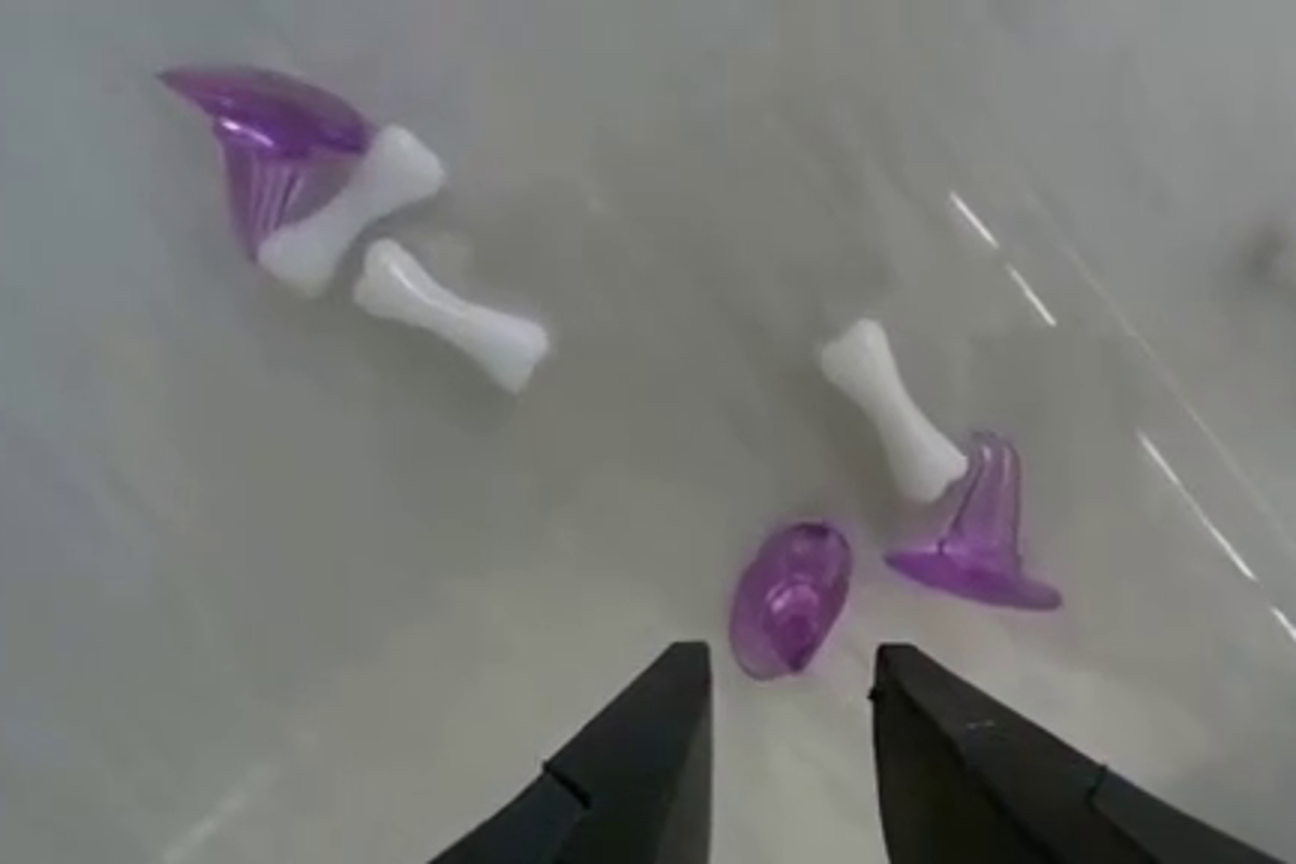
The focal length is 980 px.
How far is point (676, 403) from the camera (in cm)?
13.0
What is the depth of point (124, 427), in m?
0.132
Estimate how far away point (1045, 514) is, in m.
0.134
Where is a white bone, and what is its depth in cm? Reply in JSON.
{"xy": [856, 361], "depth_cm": 12.8}
